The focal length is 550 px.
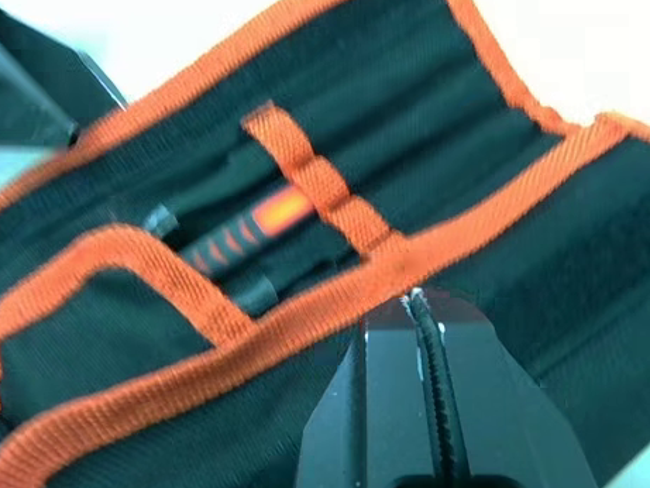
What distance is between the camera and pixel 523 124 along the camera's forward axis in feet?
0.49

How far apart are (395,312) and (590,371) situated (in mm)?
50

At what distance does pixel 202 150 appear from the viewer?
0.16 meters

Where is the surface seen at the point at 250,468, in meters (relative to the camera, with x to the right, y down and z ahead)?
(-0.014, 0.041, 0.101)

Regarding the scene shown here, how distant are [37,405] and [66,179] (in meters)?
0.06

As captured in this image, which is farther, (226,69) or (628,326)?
(226,69)

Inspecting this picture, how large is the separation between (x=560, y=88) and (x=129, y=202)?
0.395 ft

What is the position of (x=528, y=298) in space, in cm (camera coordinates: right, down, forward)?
(4.3, 1.2, 11.4)

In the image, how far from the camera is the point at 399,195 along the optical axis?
0.14 m

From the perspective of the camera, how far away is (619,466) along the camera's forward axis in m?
0.10

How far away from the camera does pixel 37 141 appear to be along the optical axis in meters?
0.15

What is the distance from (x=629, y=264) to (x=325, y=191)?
74 millimetres

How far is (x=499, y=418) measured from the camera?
0.202 feet

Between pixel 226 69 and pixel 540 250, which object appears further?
pixel 226 69

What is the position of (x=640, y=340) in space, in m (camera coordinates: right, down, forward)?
(0.066, 0.020, 0.111)

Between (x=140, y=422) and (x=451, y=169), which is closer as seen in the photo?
(x=140, y=422)

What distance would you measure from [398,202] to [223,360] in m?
0.06

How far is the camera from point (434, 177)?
0.468 feet

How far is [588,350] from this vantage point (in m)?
0.11

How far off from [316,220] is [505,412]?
86mm

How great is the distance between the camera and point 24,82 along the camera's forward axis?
145mm
